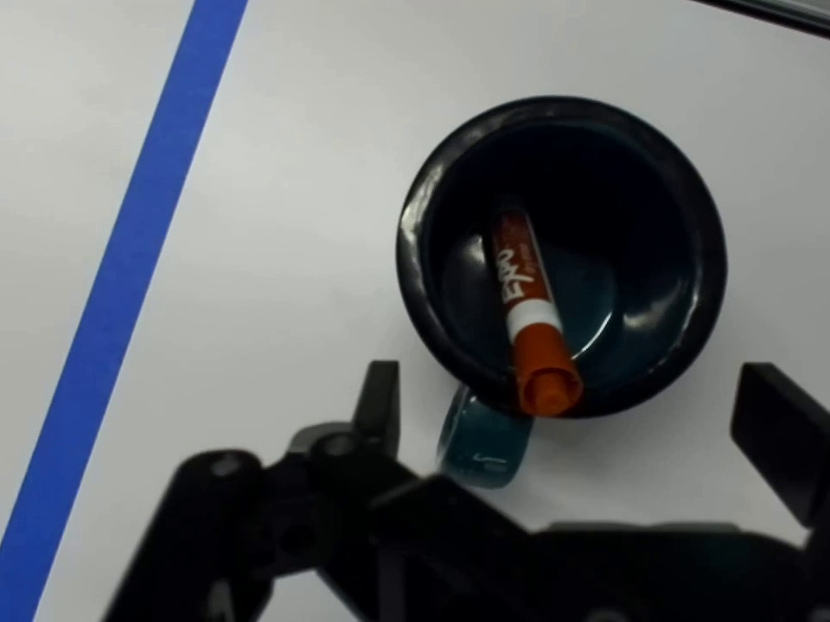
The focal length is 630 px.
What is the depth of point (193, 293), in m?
0.283
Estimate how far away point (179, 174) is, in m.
0.288
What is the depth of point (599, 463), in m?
0.281
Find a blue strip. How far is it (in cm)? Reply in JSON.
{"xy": [86, 381], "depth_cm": 27.7}
